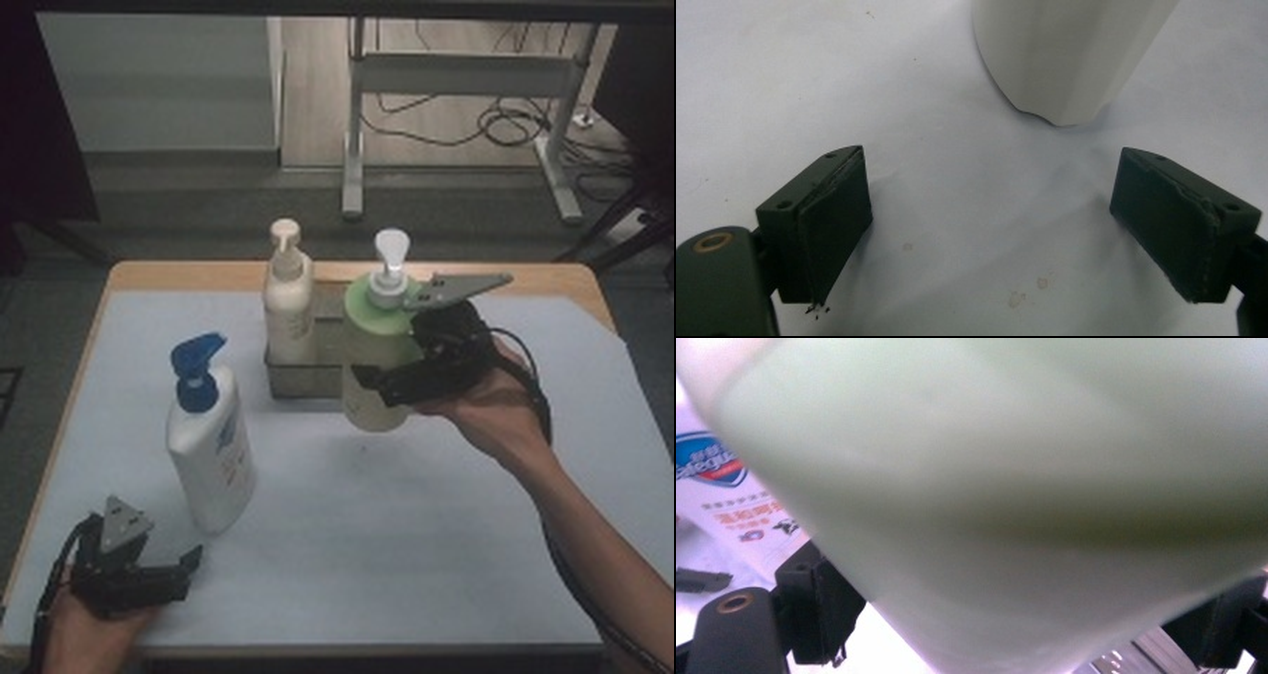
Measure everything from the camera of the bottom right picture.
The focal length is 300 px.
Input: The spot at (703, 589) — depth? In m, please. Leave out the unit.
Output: 0.269
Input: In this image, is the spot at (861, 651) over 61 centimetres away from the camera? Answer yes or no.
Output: no
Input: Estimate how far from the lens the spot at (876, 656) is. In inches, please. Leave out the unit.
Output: 10.0
